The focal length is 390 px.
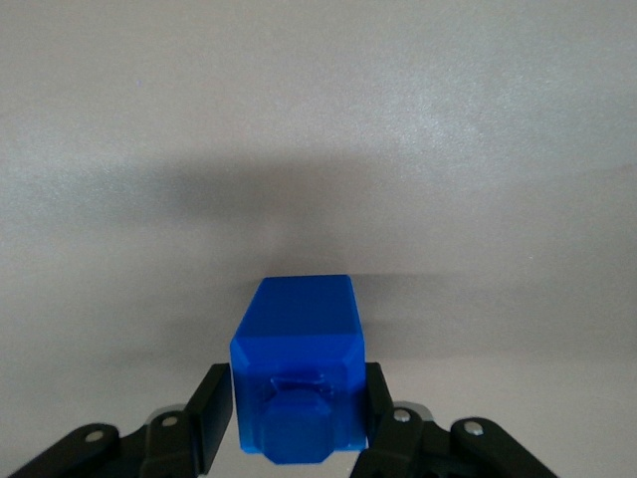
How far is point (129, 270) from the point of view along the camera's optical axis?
0.199 m

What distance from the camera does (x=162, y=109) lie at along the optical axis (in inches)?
7.21

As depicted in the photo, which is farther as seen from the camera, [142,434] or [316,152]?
[316,152]

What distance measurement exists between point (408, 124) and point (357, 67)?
0.035 meters

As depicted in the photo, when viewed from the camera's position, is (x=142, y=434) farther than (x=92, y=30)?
No

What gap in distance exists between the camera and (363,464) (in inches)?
3.10

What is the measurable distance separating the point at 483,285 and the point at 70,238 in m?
0.214

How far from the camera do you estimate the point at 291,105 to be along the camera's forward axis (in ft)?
0.593

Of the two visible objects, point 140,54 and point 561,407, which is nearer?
point 140,54

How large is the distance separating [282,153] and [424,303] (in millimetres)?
104

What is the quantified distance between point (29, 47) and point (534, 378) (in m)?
0.302

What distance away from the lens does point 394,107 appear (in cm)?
17.9

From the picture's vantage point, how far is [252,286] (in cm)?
19.9

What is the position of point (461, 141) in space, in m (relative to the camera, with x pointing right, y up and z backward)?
(0.066, 0.046, -0.181)

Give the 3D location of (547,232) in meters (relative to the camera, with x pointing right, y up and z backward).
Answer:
(0.111, 0.003, -0.188)

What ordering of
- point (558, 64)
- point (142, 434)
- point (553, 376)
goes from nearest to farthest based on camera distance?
point (142, 434)
point (558, 64)
point (553, 376)

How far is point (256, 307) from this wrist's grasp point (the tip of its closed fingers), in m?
0.031

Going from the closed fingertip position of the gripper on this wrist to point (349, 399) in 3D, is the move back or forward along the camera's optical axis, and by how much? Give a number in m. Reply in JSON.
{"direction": "back", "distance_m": 0.027}

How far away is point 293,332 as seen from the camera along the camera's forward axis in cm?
13.8

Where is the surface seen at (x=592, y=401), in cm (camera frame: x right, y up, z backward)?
(14.4, -8.7, -20.3)

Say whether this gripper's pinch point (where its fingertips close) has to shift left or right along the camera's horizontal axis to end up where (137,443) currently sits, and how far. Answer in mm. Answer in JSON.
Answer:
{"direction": "left", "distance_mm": 37}

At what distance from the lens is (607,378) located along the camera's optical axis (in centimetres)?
20.1

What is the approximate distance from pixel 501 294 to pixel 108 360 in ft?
0.699

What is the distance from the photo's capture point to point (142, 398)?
0.213 metres

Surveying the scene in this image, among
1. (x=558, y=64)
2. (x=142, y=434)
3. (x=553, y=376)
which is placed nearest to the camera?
(x=142, y=434)

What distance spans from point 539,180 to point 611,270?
60 millimetres

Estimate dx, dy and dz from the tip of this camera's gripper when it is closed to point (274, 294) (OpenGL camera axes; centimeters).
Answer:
(-1.2, 2.8, -2.0)
